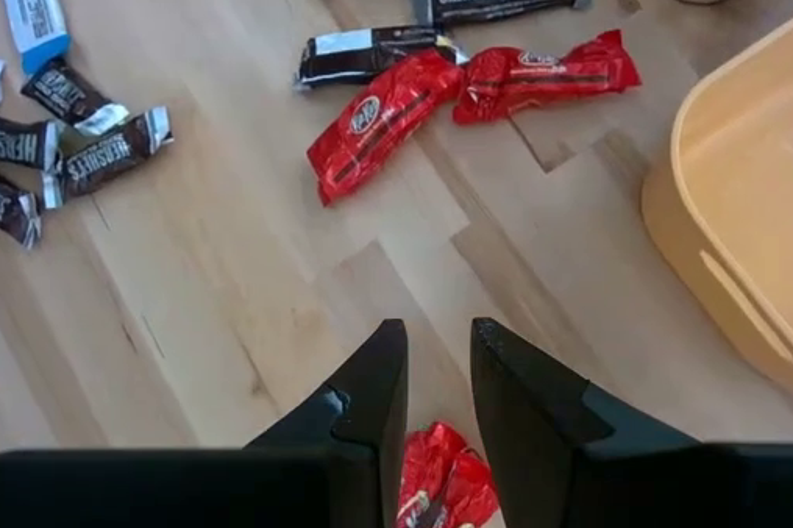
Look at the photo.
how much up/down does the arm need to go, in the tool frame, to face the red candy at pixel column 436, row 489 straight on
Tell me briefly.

Go 0.120 metres down.

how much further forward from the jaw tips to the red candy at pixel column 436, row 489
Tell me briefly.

Estimated 0.081 metres.

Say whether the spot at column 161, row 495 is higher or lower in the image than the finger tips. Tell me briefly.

In the image, the spot at column 161, row 495 appears lower than the finger tips.

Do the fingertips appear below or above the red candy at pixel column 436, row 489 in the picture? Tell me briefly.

In the picture, the fingertips are above the red candy at pixel column 436, row 489.

